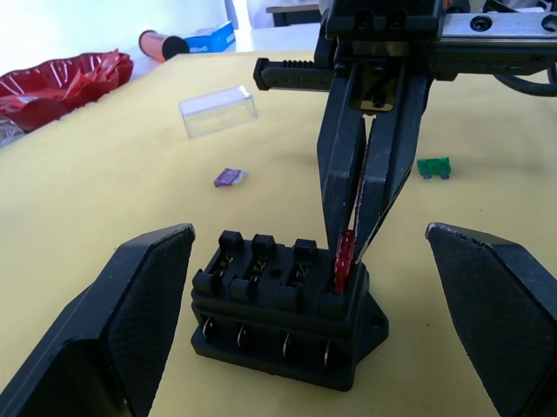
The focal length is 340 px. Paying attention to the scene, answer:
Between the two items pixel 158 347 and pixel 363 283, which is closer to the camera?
pixel 158 347

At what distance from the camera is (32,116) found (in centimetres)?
41.3

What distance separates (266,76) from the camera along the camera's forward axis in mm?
171

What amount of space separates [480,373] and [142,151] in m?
0.296

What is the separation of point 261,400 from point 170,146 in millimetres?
236

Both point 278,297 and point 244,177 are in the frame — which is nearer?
point 278,297

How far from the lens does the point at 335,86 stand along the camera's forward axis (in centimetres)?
13.2

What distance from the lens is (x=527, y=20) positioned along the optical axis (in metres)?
0.109

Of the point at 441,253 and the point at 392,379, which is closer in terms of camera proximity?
the point at 441,253

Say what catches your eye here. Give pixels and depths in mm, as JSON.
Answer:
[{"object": "red fuse", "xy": [345, 253], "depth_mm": 120}, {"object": "fuse box", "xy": [284, 305], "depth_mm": 119}, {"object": "purple fuse", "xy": [229, 177], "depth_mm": 243}]

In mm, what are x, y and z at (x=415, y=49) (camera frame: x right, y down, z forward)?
(49, -53, 119)

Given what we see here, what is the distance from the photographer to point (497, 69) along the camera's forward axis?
0.384ft

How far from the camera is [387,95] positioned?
0.404ft

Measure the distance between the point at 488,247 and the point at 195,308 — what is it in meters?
0.106

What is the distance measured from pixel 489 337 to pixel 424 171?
155 mm

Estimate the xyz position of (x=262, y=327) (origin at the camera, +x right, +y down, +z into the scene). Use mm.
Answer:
(-5, 47, 126)

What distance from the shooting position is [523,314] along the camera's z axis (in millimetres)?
62

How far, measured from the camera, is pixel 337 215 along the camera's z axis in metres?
0.122
